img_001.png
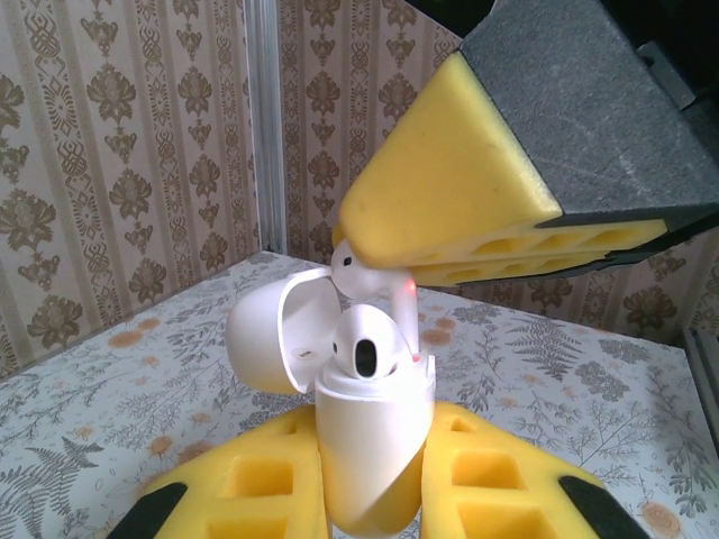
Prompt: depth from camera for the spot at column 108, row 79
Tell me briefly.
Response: 22.1 in.

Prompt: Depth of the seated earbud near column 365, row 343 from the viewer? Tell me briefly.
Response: Roughly 2.8 in.

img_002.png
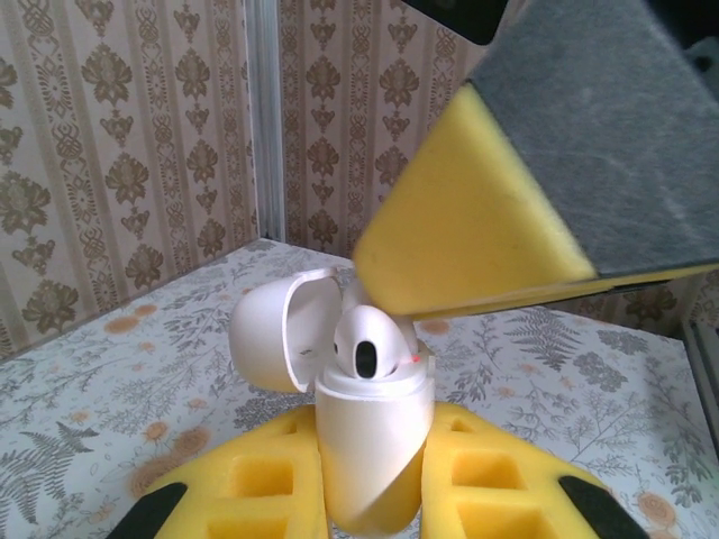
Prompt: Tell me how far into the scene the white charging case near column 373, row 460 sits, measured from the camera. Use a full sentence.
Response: The camera is 2.7 in from the white charging case near column 373, row 460.

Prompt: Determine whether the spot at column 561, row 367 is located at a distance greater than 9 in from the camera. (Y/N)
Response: Y

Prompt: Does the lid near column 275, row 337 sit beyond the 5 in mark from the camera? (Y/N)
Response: N

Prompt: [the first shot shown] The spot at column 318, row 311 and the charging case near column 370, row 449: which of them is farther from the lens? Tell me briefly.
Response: Farther: the spot at column 318, row 311

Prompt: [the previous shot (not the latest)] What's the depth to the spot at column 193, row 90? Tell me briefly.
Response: 26.8 in from the camera.

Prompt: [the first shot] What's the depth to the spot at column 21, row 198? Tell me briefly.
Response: Roughly 19.7 in from the viewpoint.

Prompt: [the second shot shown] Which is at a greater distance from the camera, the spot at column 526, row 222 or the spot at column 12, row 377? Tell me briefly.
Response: The spot at column 12, row 377 is further.

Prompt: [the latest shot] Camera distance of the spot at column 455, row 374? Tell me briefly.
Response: About 19.8 in.

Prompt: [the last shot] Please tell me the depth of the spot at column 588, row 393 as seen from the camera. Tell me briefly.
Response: Looks like 18.9 in.

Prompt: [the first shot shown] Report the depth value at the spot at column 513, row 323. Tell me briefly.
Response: It's roughly 24.8 in from the lens.

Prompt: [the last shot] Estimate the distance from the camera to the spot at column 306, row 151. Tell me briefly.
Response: 32.3 in, roughly.

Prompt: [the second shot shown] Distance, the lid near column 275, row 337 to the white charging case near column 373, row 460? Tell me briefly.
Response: I get 1.0 in.

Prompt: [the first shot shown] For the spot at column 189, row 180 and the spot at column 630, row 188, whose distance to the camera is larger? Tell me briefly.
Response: the spot at column 189, row 180

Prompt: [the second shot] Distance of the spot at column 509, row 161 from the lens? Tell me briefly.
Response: Looks like 2.5 in.

